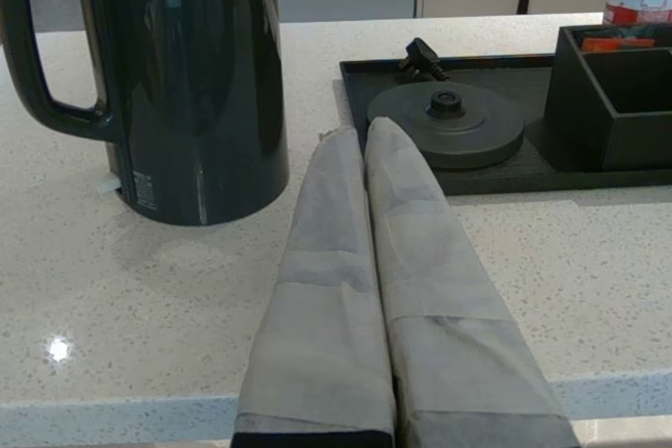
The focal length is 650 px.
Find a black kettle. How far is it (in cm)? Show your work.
Pixel: (183, 43)
Edges: (5, 57), (279, 47)
Size in the image = √((279 − 5)² + (57 − 47)²) = 274 px
Real size ≈ 17.9 cm
Distance from the camera = focal length × real size / size in the image = 650 × 17.9 / 274 = 42.5 cm
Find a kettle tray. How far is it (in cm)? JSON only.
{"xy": [560, 162], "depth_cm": 54.7}
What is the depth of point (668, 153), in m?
0.511
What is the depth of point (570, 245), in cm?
46.5
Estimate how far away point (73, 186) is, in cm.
53.6
